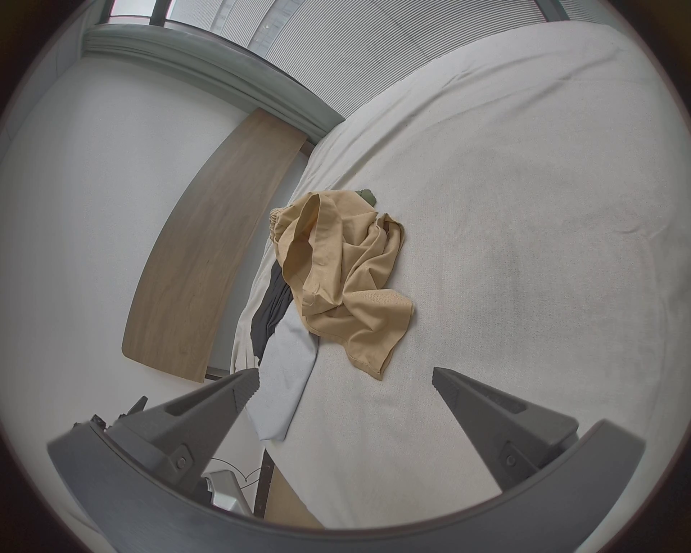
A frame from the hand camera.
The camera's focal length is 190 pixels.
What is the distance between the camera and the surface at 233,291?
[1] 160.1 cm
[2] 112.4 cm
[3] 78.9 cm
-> [3]
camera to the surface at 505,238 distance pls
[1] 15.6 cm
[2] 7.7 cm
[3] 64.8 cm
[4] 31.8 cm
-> [1]
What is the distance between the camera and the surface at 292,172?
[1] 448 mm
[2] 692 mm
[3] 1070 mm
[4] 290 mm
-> [3]
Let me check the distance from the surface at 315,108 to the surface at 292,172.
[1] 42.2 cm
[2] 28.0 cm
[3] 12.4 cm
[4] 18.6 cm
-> [1]
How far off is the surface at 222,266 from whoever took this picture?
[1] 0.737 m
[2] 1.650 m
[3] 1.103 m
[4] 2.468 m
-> [1]
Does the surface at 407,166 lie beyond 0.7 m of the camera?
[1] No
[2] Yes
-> [1]
